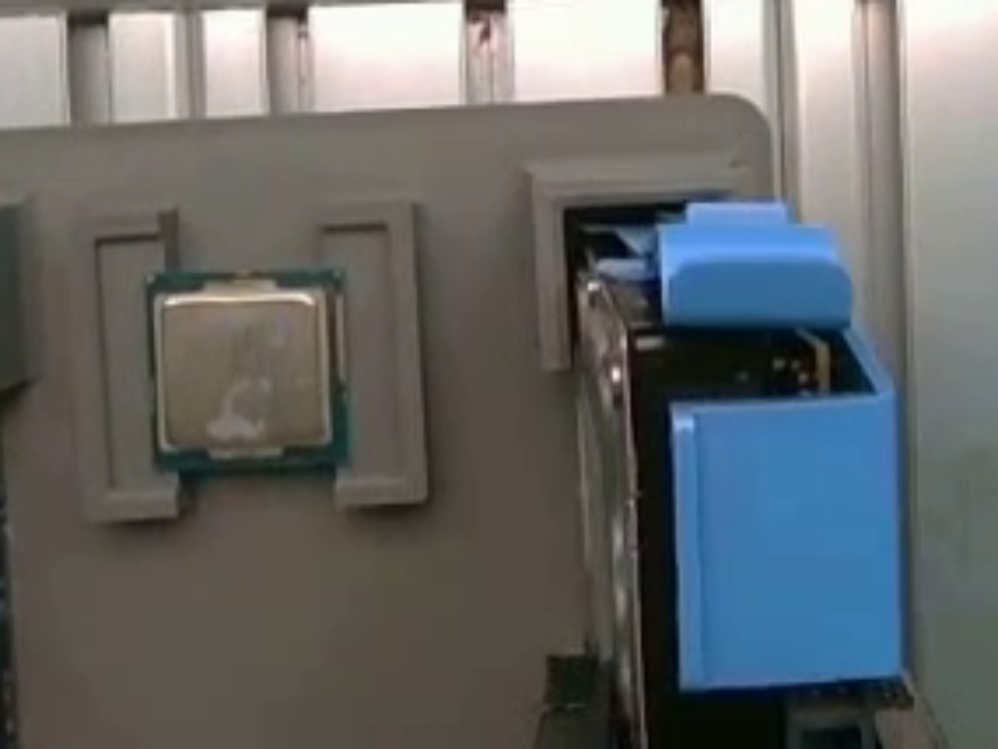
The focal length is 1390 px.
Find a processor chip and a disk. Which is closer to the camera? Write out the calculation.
Processor chip: pixel (243, 369), depth ≈ 25.9 cm
Disk: pixel (779, 484), depth ≈ 12.6 cm
Comparison: 12.6 < 25.9
Closer to the camera: disk
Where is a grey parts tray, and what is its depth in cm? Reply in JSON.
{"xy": [449, 551], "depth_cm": 27.3}
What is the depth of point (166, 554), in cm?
27.1
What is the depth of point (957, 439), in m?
0.288
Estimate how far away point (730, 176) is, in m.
0.268
